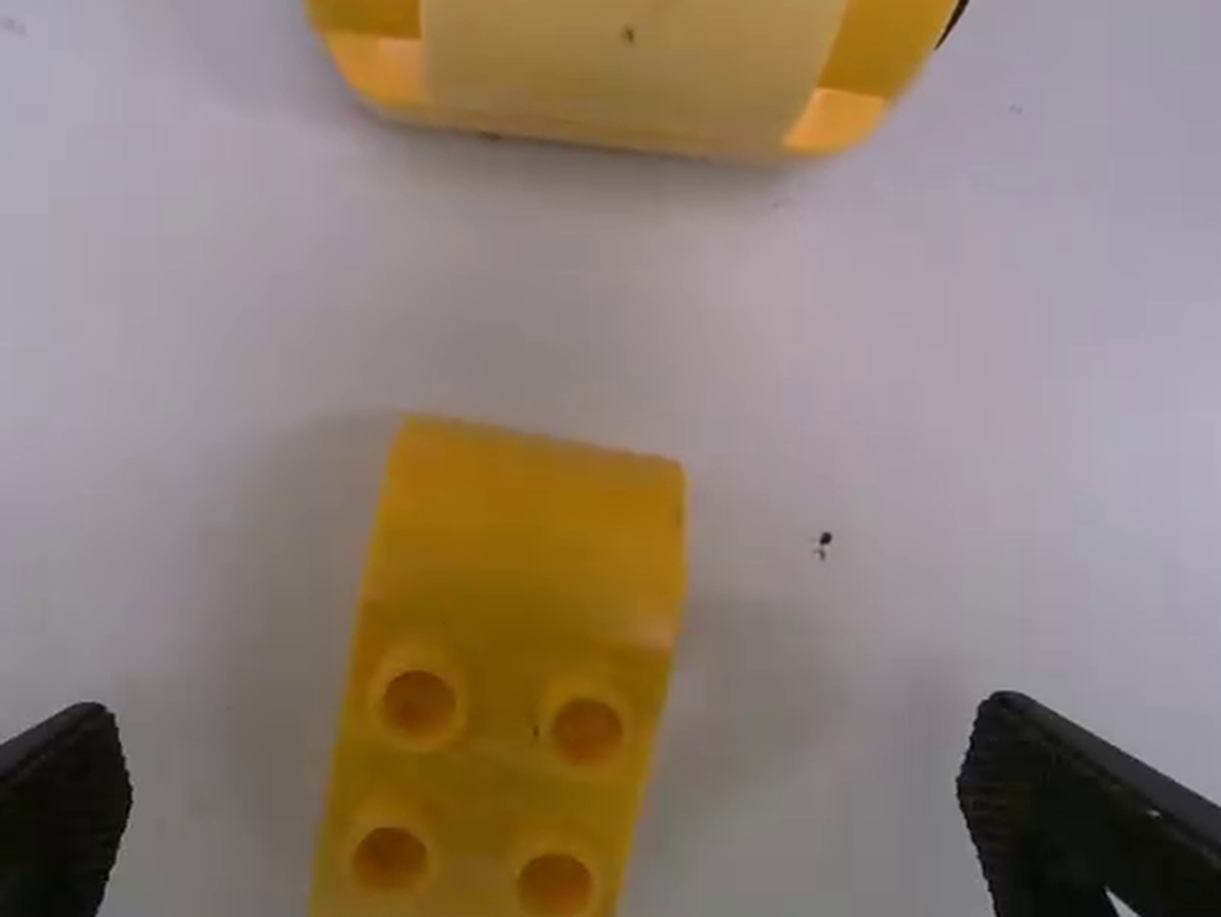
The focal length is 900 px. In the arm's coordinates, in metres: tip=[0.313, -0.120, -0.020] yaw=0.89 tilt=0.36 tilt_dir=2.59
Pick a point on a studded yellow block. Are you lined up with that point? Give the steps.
Studded yellow block: at (513, 716)
Going straight down, the gripper lands at: (547, 748)
Offset right in the picture ≈ -0.003 m
Offset up in the picture ≈ 0.008 m
Picture right, in the arm's axes = (cos(yaw), sin(yaw)) = (cos(0.89), sin(0.89)) = (0.629, 0.777)
Picture up, in the arm's axes = (-sin(yaw), cos(yaw)) = (-0.777, 0.629)
Move = offset right * picture right + offset up * picture up = -0.003 * (0.629, 0.777) + 0.008 * (-0.777, 0.629) = (-0.008, 0.003) m
Goal = tip + move = (0.313, -0.120) + (-0.008, 0.003) = (0.305, -0.117) m
Length of the move = sqrt((-0.008)^2 + 0.003^2) = 0.009 m
Lined up (within 0.02 m)? 0.009 < 0.02, so yes
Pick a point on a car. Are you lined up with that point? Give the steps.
Car: at (639, 5)
Going straight down, the gripper lands at: (547, 748)
Offset right in the picture ≈ 0.009 m
Offset up in the picture ≈ 0.069 m
Picture right, in the arm's axes = (cos(yaw), sin(yaw)) = (cos(0.89), sin(0.89)) = (0.629, 0.777)
Picture up, in the arm's axes = (-sin(yaw), cos(yaw)) = (-0.777, 0.629)
Move = offset right * picture right + offset up * picture up = 0.009 * (0.629, 0.777) + 0.069 * (-0.777, 0.629) = (-0.048, 0.050) m
Goal = tip + move = (0.313, -0.120) + (-0.048, 0.050) = (0.265, -0.070) m
Length of the move = sqrt((-0.048)^2 + 0.050^2) = 0.069 m
Lined up (within 0.02 m)? 0.069 >= 0.02, so no
